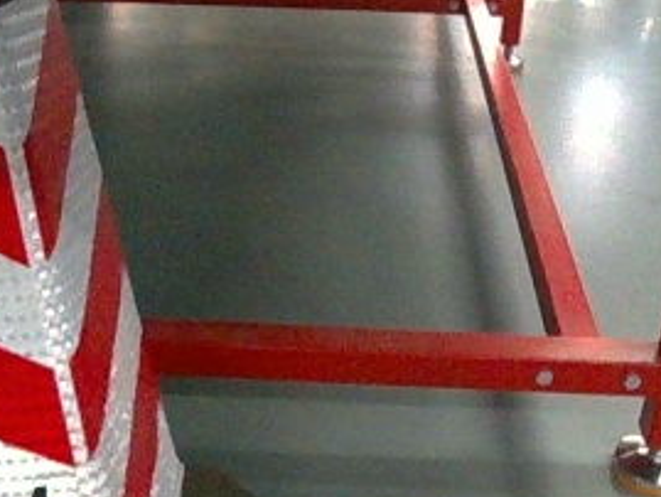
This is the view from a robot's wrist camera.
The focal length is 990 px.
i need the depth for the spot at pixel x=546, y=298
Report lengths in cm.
101.7 cm, roughly.
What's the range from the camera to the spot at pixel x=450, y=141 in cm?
It's about 176.8 cm away.
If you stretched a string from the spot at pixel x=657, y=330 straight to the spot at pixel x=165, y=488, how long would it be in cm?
Around 70.9 cm, point to point.
